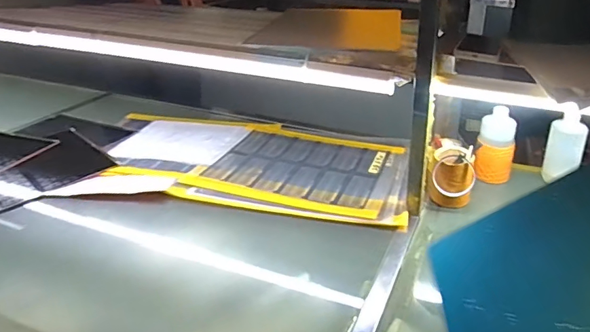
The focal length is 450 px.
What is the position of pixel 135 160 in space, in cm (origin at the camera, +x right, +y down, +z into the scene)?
(-35.9, -1.8, 109.4)

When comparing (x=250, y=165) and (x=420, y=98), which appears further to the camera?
(x=250, y=165)

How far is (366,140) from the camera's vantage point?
117.8 cm

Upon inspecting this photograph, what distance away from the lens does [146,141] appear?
1168mm

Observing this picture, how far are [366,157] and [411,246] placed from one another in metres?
0.324

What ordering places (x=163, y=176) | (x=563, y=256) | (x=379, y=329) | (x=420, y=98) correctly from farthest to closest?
(x=163, y=176) → (x=420, y=98) → (x=379, y=329) → (x=563, y=256)

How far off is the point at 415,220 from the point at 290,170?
1.022ft

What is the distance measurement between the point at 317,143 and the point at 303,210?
0.904ft

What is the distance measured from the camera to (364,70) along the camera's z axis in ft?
2.546

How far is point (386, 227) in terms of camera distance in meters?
0.845

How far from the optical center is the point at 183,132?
1201 millimetres

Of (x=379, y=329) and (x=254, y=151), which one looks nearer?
(x=379, y=329)

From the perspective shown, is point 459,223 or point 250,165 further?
point 250,165

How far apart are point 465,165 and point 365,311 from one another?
1.148 ft

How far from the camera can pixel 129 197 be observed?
0.978 m

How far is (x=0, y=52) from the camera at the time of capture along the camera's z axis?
172.9 cm

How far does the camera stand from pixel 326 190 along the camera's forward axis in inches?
37.52

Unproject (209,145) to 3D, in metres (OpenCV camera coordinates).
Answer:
(-0.203, -0.054, 1.137)

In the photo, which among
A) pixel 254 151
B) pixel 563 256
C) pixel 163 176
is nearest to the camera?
pixel 563 256

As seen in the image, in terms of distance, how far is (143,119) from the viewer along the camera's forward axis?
1311 mm

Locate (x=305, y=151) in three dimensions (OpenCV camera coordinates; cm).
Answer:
(3.3, -3.8, 111.2)

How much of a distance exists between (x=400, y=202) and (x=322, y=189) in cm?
17.2

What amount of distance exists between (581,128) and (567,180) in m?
0.354
